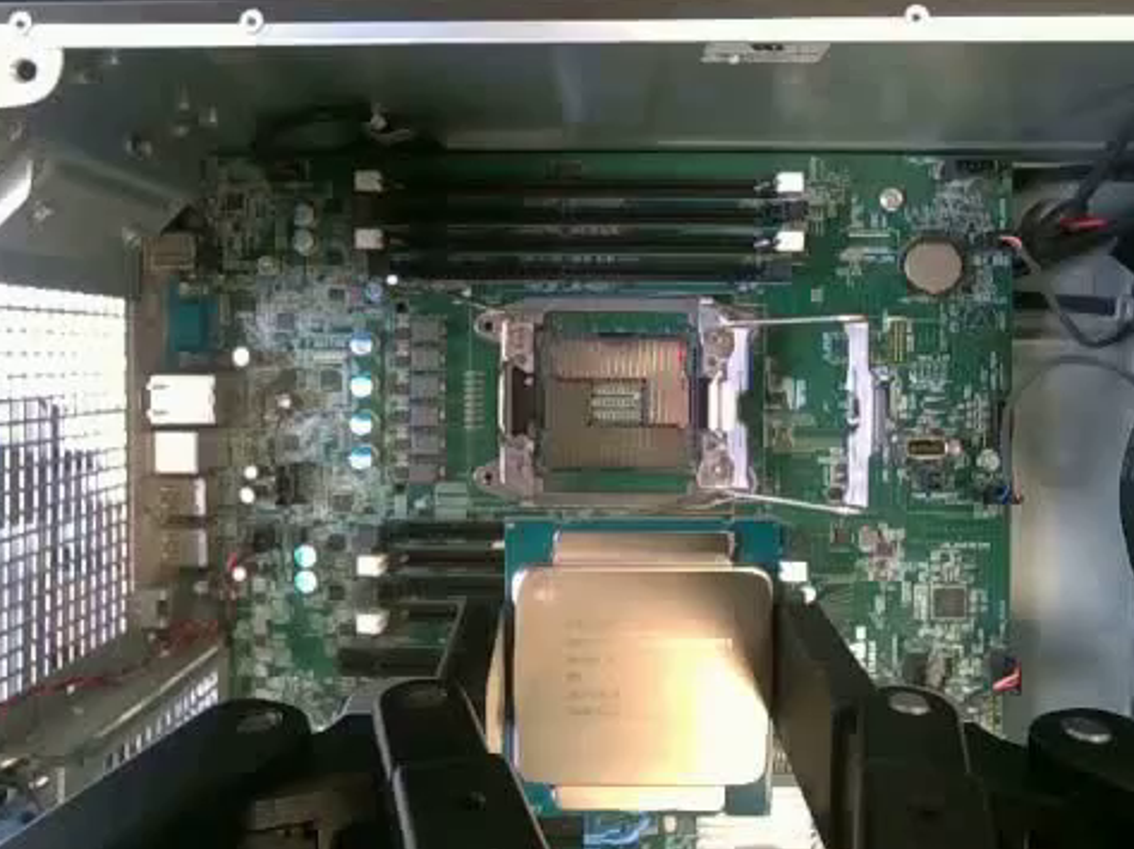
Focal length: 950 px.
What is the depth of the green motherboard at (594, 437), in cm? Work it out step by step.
True size ≈ 28.2 cm
Endpoints: (223, 437), (995, 439)
Size in the image = √((995 - 223)² + (439 - 437)²) = 772 px
Distance from the camera = focal length × true size / size in the image = 950 × 28.2 / 772 = 34.7 cm
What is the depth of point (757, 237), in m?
0.336
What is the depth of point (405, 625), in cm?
34.4
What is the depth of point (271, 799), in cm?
9.3
